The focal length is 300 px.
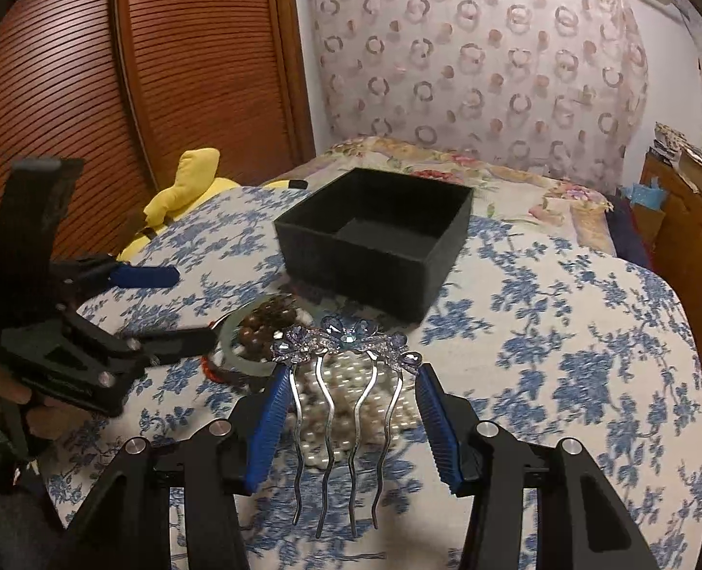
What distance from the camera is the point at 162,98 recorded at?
2.098ft

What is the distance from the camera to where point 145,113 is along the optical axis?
2.001 feet

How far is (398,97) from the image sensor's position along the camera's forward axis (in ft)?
5.749

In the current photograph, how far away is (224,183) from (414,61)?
5.457 feet

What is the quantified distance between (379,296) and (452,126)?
198.2 centimetres

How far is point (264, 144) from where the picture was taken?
1.121m

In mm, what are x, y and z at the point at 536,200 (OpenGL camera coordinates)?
(690, 324, -929)

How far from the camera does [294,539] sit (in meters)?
0.109

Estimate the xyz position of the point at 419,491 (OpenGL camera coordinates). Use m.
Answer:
(0.035, -0.106, -0.124)

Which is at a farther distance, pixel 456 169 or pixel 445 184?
pixel 456 169

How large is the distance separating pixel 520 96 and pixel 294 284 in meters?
1.977

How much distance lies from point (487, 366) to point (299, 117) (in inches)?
58.99

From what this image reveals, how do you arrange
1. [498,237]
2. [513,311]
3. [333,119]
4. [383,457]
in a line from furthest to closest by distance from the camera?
1. [333,119]
2. [498,237]
3. [513,311]
4. [383,457]

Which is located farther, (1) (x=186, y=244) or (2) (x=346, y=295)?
(1) (x=186, y=244)

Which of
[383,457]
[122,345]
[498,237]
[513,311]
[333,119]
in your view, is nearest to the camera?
[122,345]

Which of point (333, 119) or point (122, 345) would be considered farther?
point (333, 119)

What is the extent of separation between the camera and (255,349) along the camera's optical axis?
178 mm

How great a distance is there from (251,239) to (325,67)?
7.085ft

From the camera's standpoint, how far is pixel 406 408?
6.35 inches

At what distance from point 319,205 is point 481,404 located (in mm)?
212

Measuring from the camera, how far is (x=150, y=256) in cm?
33.4

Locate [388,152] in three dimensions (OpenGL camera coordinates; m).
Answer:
(0.170, 0.610, -1.274)

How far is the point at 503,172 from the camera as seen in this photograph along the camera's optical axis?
3.660 feet
